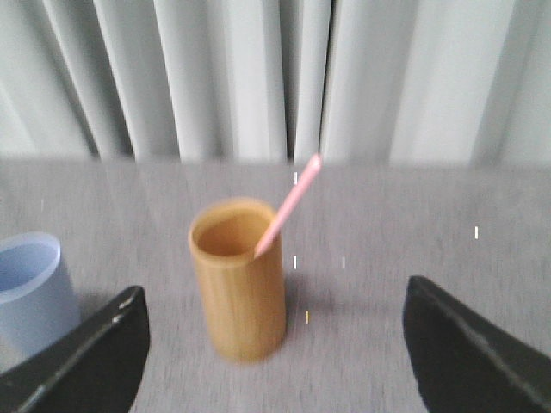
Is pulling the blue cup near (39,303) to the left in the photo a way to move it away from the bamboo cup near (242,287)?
Yes.
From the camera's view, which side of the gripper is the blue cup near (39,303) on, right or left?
Left.
